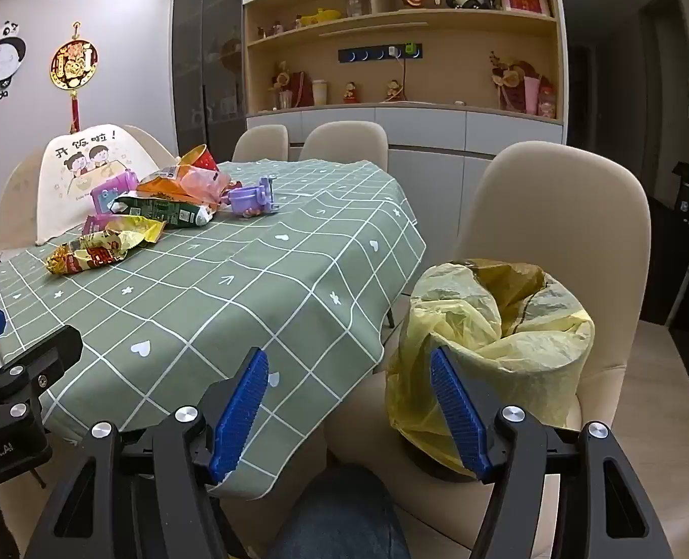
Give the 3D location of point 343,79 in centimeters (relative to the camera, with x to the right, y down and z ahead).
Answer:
(-1.0, -113.7, 151.3)

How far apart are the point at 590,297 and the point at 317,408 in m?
0.53

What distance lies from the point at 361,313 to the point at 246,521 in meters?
0.63

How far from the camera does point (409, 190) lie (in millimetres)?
1364

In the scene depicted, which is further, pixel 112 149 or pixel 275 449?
pixel 112 149

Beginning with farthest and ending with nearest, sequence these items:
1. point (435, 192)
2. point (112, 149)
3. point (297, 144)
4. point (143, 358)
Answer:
1. point (297, 144)
2. point (435, 192)
3. point (112, 149)
4. point (143, 358)

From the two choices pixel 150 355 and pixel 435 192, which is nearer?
pixel 150 355

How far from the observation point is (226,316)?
8.53 inches

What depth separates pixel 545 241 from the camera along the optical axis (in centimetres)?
50.6

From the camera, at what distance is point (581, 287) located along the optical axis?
0.46 m

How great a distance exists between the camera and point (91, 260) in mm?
279

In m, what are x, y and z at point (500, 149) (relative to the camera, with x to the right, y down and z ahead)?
(0.640, -0.532, 1.084)

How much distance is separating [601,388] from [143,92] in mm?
2789

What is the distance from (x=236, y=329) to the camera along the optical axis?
0.712 feet

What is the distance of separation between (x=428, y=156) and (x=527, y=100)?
1.805 ft

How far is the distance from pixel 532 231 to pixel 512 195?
0.08 metres

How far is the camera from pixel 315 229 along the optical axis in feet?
1.17

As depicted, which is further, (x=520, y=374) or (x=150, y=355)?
(x=520, y=374)

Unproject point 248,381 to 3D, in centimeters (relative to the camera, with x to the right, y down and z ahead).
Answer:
(-3.2, 3.4, 9.7)

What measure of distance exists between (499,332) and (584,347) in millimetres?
95

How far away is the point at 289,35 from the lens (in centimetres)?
130.2

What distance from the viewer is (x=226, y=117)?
1716 millimetres

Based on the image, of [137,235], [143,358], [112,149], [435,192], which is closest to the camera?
[143,358]
